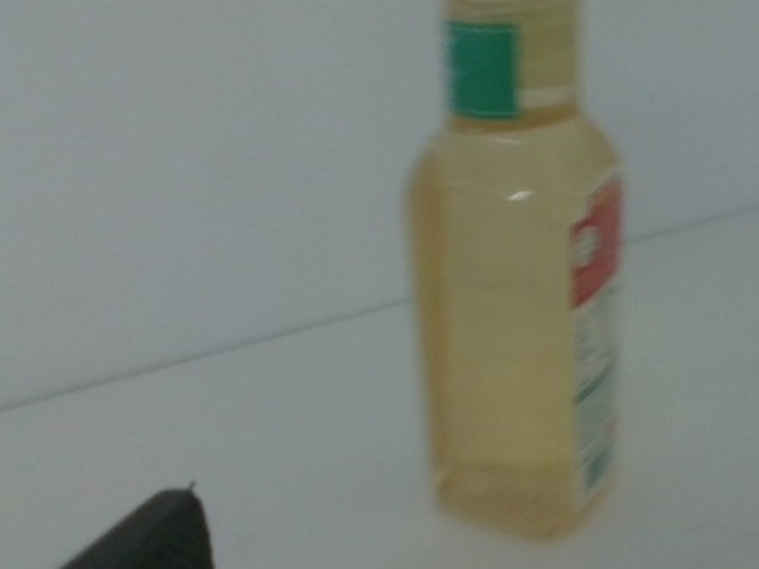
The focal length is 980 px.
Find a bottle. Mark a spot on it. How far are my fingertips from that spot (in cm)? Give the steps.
Where the fingertips would meet: pixel (506, 558), depth ≈ 11.9 cm
Bottle: pixel (518, 304), depth ≈ 28.8 cm
Forward = object depth - fingertip depth = 28.8 - 11.9 = 16.9 cm
Right of the fingertips ≈ 0.9 cm
Down from the fingertips ≈ -3.1 cm
Total distance = sqrt(forward^2 + right^2 + down^2) = sqrt(16.9^2 + 0.9^2 + (-3.1)^2) = 17.2 cm
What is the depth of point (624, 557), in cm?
33.7
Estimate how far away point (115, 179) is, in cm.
41.6
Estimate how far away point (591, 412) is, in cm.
32.5
